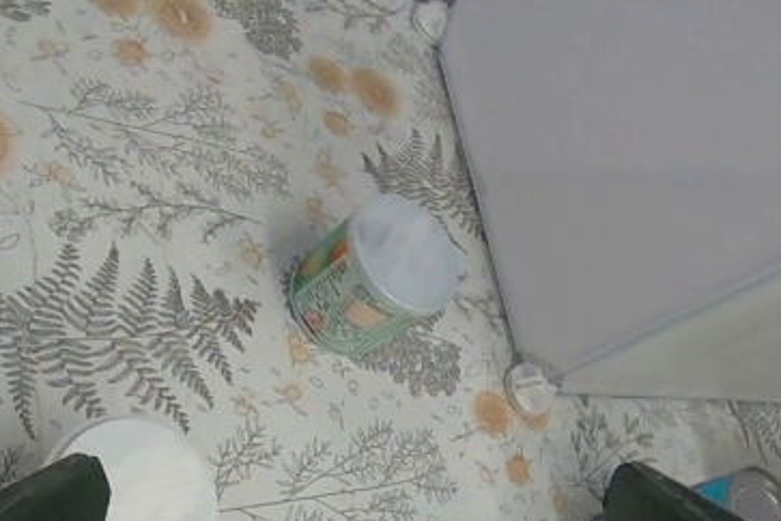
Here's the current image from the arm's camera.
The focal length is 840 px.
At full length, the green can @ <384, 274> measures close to 93mm.
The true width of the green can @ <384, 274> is 61mm.
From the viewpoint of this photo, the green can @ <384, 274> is 419mm away.
